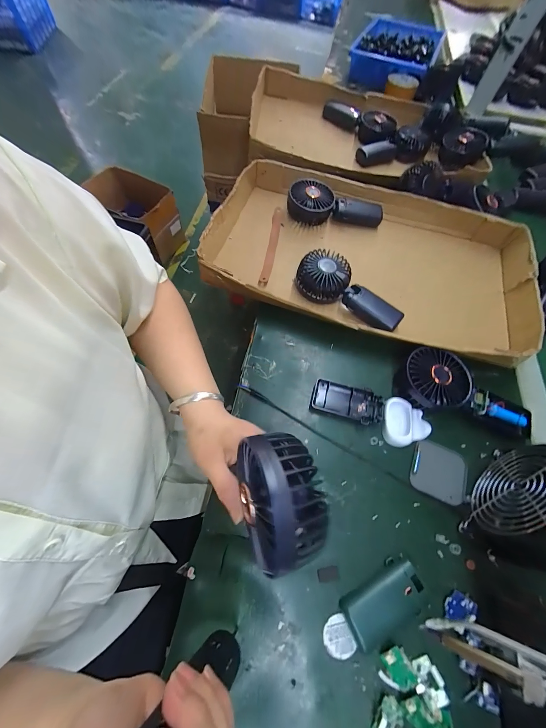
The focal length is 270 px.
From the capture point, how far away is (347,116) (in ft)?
2.150

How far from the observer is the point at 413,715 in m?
0.238

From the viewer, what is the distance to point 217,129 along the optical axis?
64.3 cm

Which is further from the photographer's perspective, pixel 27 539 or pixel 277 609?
pixel 277 609

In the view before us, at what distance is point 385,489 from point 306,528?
7.66 inches

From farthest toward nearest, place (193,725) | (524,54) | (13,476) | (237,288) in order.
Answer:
1. (524,54)
2. (237,288)
3. (13,476)
4. (193,725)

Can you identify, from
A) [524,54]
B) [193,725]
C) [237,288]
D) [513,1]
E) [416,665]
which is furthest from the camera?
[513,1]

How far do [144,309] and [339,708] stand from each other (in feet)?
1.429

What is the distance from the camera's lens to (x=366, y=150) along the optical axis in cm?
60.6

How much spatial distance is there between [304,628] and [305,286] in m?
0.428

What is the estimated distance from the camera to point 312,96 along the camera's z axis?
26.31 inches

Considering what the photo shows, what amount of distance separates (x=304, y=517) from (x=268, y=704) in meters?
0.216

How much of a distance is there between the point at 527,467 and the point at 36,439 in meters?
0.451

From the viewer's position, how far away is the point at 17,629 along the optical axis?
0.181 m

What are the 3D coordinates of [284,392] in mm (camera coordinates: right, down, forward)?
(16, 40, 377)

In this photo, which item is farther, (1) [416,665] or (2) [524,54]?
(2) [524,54]

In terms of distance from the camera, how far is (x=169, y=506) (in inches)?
14.29

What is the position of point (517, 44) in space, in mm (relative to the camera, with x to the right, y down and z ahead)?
(544, -710, 592)

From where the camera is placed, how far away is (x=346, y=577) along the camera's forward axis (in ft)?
0.933

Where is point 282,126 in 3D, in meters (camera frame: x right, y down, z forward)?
(0.023, -0.590, 0.662)

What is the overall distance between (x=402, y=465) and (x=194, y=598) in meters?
0.278

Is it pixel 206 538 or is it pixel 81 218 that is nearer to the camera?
pixel 81 218

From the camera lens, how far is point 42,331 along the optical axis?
0.184 meters
